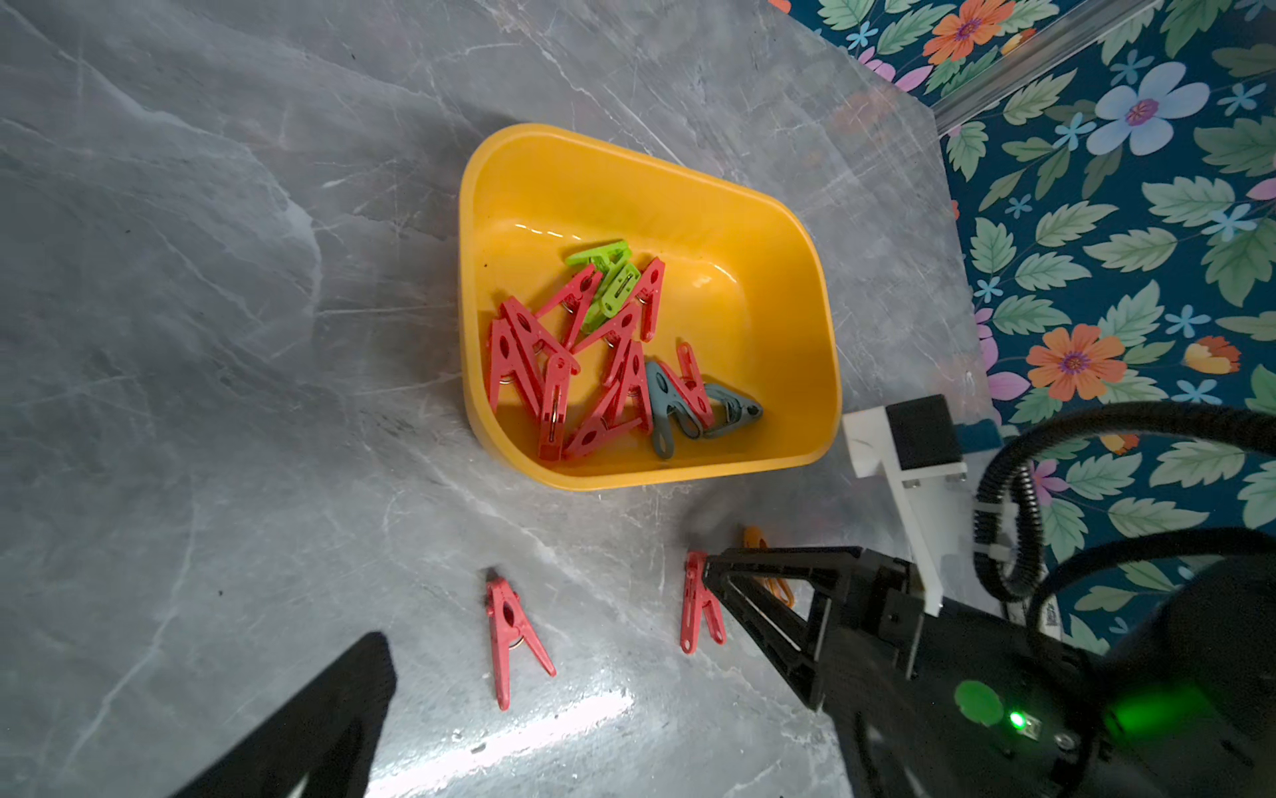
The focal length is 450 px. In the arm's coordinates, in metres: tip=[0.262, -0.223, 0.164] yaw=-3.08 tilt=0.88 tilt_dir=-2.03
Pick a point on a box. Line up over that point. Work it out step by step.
Box: pixel (622, 160)
Where the gripper would land: (461, 583)
Offset right in the picture ~ 0.050 m
Offset up in the picture ~ 0.200 m
Picture right, in the arm's axes = (cos(yaw), sin(yaw)) = (cos(-3.08), sin(-3.08)) = (-0.998, -0.062)
Picture up, in the arm's axes = (-sin(yaw), cos(yaw)) = (0.062, -0.998)
Move = offset right * picture right + offset up * picture up = 0.050 * (-0.998, -0.062) + 0.200 * (0.062, -0.998) = (-0.037, -0.203) m
Goal = tip + move = (0.262, -0.223) + (-0.037, -0.203) = (0.225, -0.426) m
Length of the move = sqrt((-0.037)**2 + (-0.203)**2) = 0.206 m
Lined up before moving (within 0.02 m)? 0.206 >= 0.02, so no
